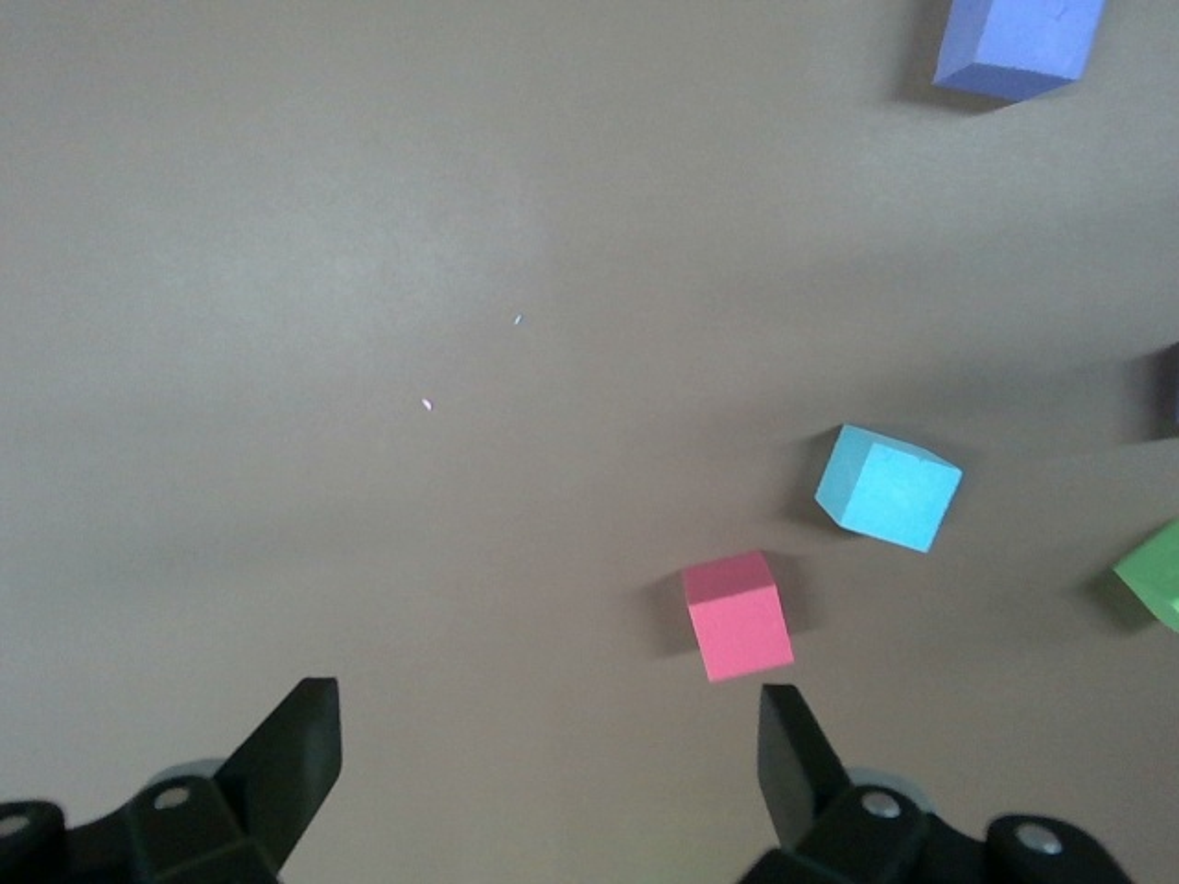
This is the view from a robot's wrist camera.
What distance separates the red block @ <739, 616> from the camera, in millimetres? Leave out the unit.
481
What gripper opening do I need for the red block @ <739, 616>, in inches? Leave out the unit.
2.4
